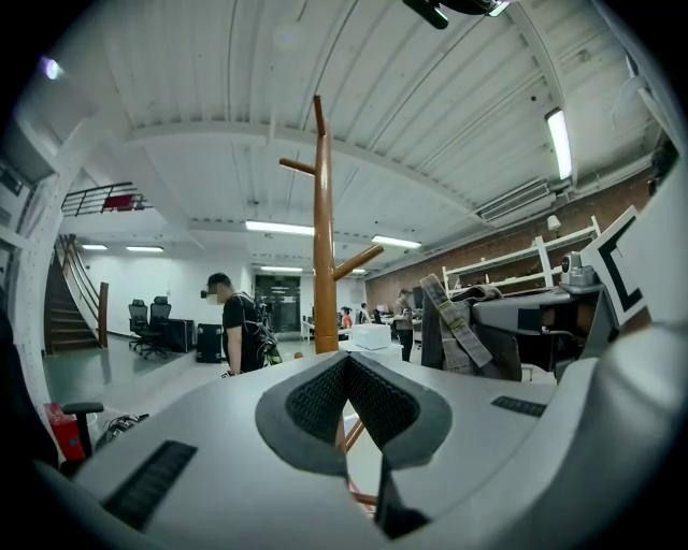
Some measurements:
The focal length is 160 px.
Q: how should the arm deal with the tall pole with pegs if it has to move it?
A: Grip the main post, keep it upright, move slowly
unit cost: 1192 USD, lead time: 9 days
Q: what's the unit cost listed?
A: 1192 USD
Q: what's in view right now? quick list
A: A wooden pole with pegs, office chairs, a staircase, shelving, ceiling lights and a few people.
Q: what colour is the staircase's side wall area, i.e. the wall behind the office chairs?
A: White
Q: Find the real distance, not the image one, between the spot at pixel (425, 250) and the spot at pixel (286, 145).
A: approximately 13.9 feet
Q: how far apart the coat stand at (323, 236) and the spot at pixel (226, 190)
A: approximately 8.2 feet
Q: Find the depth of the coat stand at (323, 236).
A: approximately 0.8 feet
